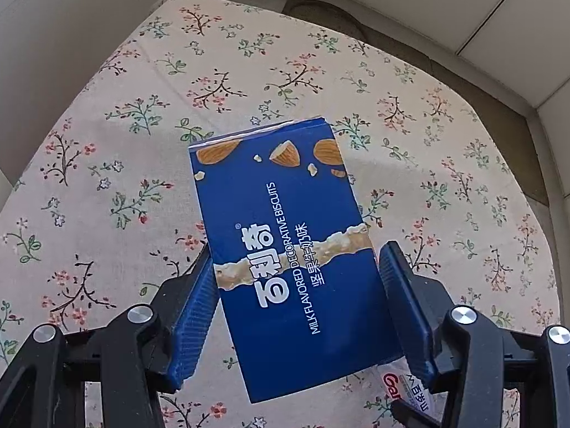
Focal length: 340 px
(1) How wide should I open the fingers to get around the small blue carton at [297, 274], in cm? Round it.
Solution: 5
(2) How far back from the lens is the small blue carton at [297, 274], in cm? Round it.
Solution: 11
